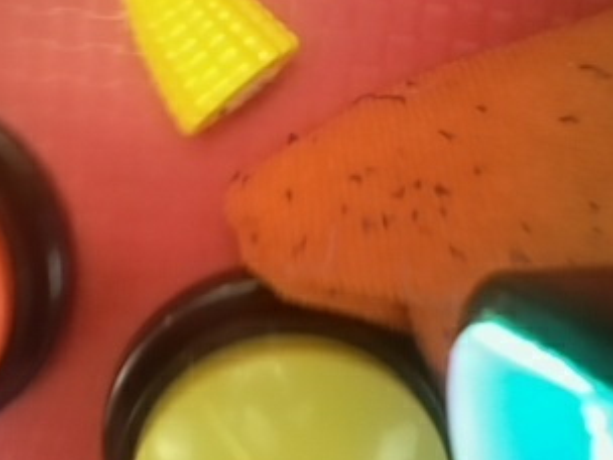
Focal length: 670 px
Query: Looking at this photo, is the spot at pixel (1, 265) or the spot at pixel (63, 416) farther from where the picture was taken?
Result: the spot at pixel (63, 416)
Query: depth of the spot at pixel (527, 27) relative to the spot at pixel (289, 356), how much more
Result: 2.5 cm
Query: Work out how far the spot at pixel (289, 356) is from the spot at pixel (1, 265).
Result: 6.3 cm
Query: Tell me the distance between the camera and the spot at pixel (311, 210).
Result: 13.8 cm
